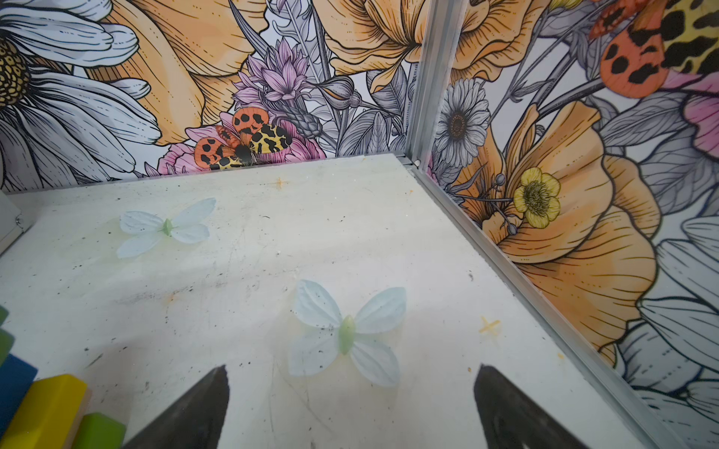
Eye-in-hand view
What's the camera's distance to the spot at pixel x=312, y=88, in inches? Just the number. 15.3
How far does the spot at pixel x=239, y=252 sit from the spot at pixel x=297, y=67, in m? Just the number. 0.268
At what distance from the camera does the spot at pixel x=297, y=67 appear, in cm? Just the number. 36.5
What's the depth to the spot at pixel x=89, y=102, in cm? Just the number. 32.2
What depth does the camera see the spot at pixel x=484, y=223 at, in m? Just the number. 0.375
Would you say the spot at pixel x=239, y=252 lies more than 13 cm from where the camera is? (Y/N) Y.
